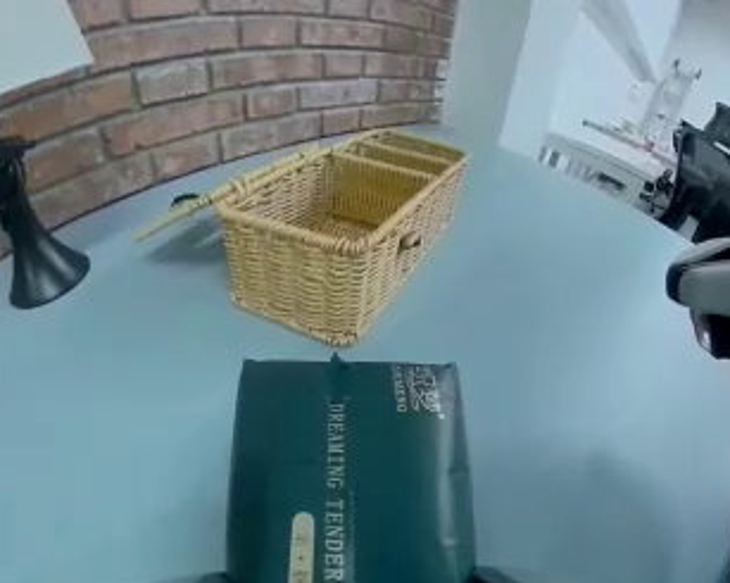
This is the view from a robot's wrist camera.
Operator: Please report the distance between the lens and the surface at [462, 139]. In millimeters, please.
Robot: 924 millimetres
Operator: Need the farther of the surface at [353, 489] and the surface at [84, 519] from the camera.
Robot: the surface at [84, 519]
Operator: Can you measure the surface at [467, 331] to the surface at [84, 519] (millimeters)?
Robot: 319 millimetres
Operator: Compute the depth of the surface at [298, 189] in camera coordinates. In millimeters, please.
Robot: 362 millimetres
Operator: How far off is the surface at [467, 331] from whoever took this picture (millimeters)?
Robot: 313 millimetres
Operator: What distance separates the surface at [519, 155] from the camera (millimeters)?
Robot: 888 millimetres
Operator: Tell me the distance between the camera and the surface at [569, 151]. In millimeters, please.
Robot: 1411 millimetres
